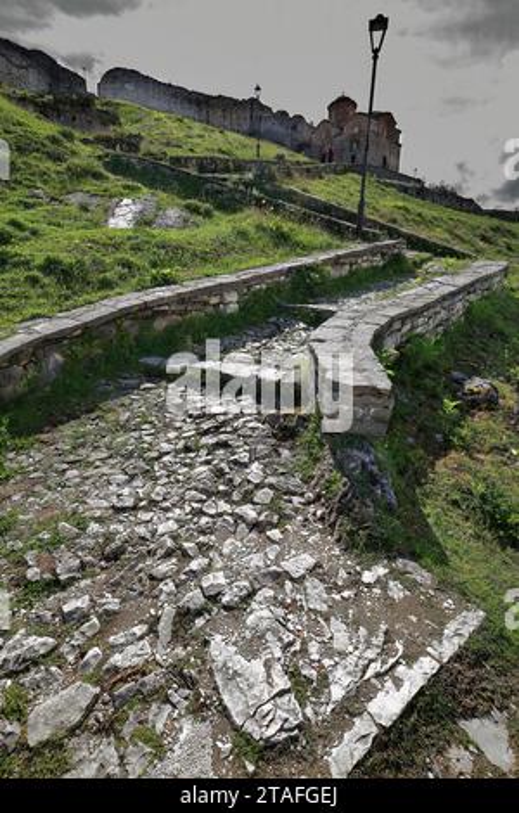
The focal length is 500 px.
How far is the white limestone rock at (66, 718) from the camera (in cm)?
226.4
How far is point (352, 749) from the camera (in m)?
2.174
